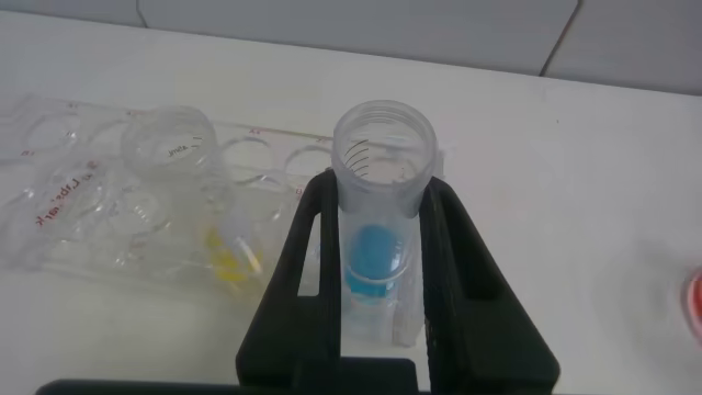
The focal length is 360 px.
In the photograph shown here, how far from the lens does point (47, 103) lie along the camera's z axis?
31.5cm

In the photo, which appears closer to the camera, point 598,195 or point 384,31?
point 598,195

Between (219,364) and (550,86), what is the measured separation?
34.6 centimetres

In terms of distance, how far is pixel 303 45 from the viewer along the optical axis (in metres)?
0.353

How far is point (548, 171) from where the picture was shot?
269 mm

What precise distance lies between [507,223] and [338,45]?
22.8 centimetres

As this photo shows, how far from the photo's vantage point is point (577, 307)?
8.30 inches

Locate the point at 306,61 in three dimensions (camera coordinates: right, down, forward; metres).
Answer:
(-0.040, -0.134, 0.341)

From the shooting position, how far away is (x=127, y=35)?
1.206ft

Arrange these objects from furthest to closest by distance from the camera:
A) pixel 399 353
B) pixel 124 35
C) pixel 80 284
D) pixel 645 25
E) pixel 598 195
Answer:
pixel 124 35 → pixel 645 25 → pixel 598 195 → pixel 80 284 → pixel 399 353

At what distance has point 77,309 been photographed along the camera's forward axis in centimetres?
21.1

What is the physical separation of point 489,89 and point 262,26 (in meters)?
0.223

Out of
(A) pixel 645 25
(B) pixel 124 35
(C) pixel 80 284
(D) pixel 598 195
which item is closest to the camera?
(C) pixel 80 284

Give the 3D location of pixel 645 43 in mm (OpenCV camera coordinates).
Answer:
(245, -130, 290)

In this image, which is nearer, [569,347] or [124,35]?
[569,347]

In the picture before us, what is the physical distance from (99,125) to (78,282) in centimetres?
14.5

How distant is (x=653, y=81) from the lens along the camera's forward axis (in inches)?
12.38

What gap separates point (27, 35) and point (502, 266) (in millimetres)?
509

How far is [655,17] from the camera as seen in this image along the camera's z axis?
10.75 inches

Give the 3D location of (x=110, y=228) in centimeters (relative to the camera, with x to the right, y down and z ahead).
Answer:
(-15.7, 1.8, 23.2)

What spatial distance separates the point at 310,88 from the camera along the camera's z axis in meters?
0.321

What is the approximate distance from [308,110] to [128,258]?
0.175 m

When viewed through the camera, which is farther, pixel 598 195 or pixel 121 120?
pixel 121 120
